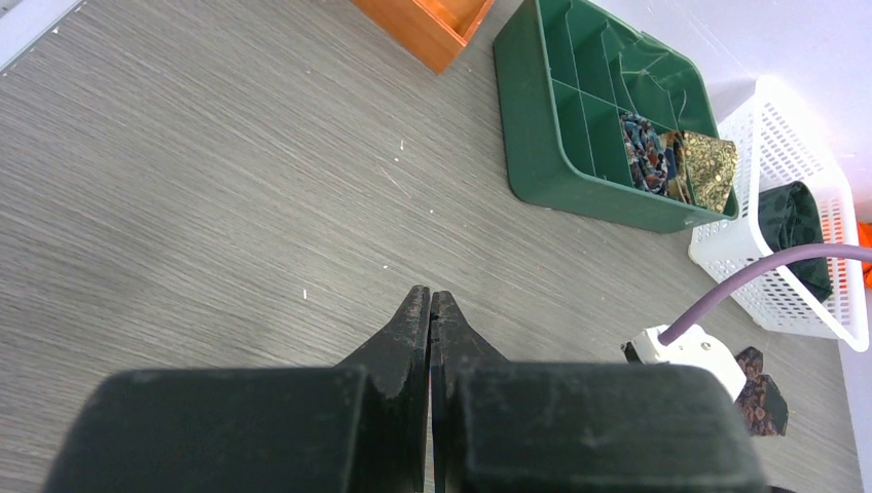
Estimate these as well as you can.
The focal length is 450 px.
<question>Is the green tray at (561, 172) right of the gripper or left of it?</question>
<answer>In the photo, the green tray is found to the right of the gripper.</answer>
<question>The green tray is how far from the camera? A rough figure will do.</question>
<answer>From where the picture was taken, the green tray is about 397mm away.</answer>
